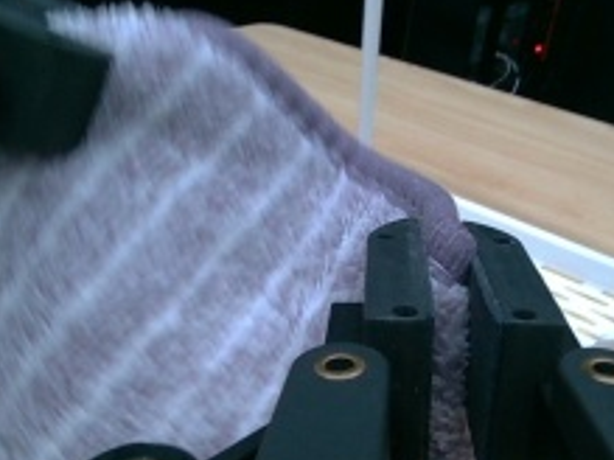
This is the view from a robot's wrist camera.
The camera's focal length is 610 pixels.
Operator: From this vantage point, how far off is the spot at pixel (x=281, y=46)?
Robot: 0.640m.
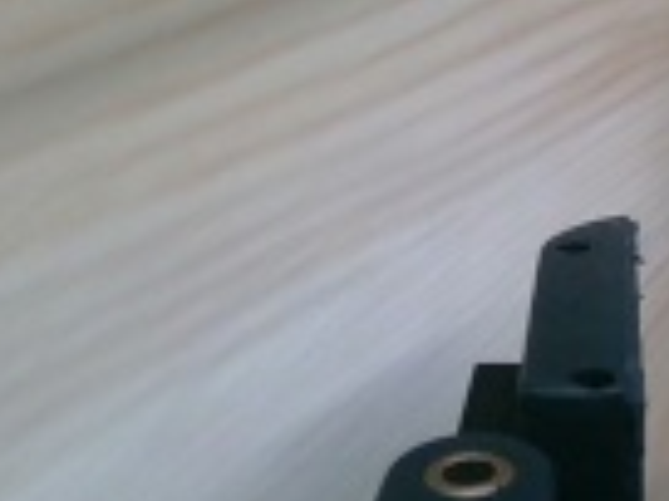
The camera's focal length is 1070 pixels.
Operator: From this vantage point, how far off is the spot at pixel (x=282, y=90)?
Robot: 0.156m.
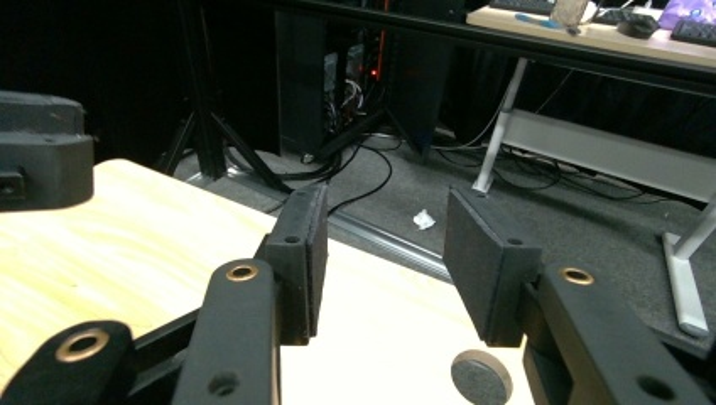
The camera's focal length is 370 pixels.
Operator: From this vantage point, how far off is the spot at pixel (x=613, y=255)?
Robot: 1.346m.
